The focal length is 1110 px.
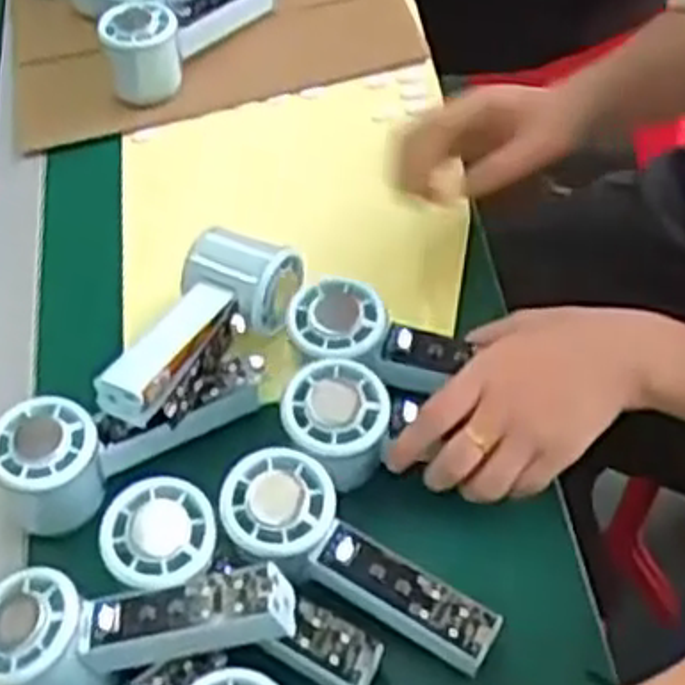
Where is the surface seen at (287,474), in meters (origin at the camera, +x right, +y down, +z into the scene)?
(-0.028, 0.067, 0.579)

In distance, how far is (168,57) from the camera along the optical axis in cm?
80.7

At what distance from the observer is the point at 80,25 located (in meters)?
0.860

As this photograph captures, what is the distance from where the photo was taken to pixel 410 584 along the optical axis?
0.564 meters

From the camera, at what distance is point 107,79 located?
81.1 cm

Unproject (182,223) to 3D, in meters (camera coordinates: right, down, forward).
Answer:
(-0.137, -0.102, 0.943)

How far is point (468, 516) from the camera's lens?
61.3 cm

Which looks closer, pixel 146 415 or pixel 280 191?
pixel 146 415

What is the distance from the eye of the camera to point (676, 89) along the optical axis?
2.536 feet

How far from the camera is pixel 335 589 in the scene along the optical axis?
57.9 cm

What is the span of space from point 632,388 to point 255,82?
383 mm

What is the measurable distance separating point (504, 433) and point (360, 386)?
0.263 feet

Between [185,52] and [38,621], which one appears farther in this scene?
[185,52]

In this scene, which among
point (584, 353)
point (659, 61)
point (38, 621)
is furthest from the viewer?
point (659, 61)

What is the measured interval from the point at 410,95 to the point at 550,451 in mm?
337

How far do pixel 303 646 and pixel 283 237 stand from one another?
1.516 ft

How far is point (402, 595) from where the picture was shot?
0.562 m

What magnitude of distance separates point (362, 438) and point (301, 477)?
4.0 centimetres

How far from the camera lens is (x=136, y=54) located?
2.604 ft

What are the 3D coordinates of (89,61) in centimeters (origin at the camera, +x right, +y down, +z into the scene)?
(-19.1, -21.2, 82.2)

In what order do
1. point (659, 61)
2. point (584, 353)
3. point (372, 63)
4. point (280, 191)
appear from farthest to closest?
point (280, 191)
point (372, 63)
point (659, 61)
point (584, 353)

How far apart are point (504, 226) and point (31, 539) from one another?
43.1 cm
